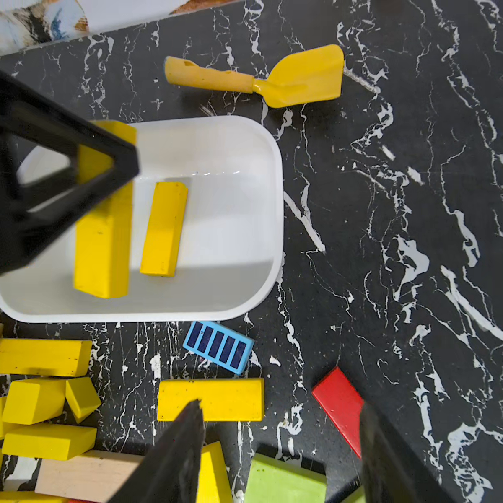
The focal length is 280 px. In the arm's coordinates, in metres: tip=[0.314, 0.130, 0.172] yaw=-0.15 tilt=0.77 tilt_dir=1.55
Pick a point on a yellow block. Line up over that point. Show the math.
Yellow block: pixel (230, 399)
Spot straight below the gripper: (305, 375)
Offset right in the picture ≈ -0.061 m
Offset up in the picture ≈ -0.017 m
Picture right, in the arm's axes = (cos(yaw), sin(yaw)) = (cos(-0.15), sin(-0.15)) = (0.989, -0.149)
Picture up, in the arm's axes = (-sin(yaw), cos(yaw)) = (0.149, 0.989)
Move = offset right × picture right + offset up × picture up = -0.061 × (0.989, -0.149) + (-0.017) × (0.149, 0.989) = (-0.063, -0.008) m
Target = tip + move = (0.314, 0.130) + (-0.063, -0.008) = (0.251, 0.122) m
Distance to move = √((-0.063)² + (-0.008)²) = 0.064 m
Lined up to begin with (within 0.02 m)? 0.064 ≥ 0.02, so no
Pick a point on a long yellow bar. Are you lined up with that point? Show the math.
Long yellow bar: pixel (96, 259)
Spot straight below the gripper: (305, 375)
Offset right in the picture ≈ -0.120 m
Offset up in the picture ≈ 0.068 m
Picture right, in the arm's axes = (cos(yaw), sin(yaw)) = (cos(-0.15), sin(-0.15)) = (0.989, -0.149)
Picture up, in the arm's axes = (-sin(yaw), cos(yaw)) = (0.149, 0.989)
Move = offset right × picture right + offset up × picture up = -0.120 × (0.989, -0.149) + 0.068 × (0.149, 0.989) = (-0.109, 0.085) m
Target = tip + move = (0.314, 0.130) + (-0.109, 0.085) = (0.205, 0.215) m
Distance to move = √((-0.109)² + 0.085²) = 0.138 m
Lined up (within 0.02 m)? 0.138 ≥ 0.02, so no
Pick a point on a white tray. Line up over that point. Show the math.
White tray: pixel (219, 154)
Spot straight below the gripper: (305, 375)
Offset right in the picture ≈ -0.082 m
Offset up in the picture ≈ 0.193 m
Picture right, in the arm's axes = (cos(yaw), sin(yaw)) = (cos(-0.15), sin(-0.15)) = (0.989, -0.149)
Picture up, in the arm's axes = (-sin(yaw), cos(yaw)) = (0.149, 0.989)
Move = offset right × picture right + offset up × picture up = -0.082 × (0.989, -0.149) + 0.193 × (0.149, 0.989) = (-0.052, 0.203) m
Target = tip + move = (0.314, 0.130) + (-0.052, 0.203) = (0.262, 0.333) m
Distance to move = √((-0.052)² + 0.203²) = 0.210 m
Lined up to begin with (within 0.02 m)? 0.210 ≥ 0.02, so no
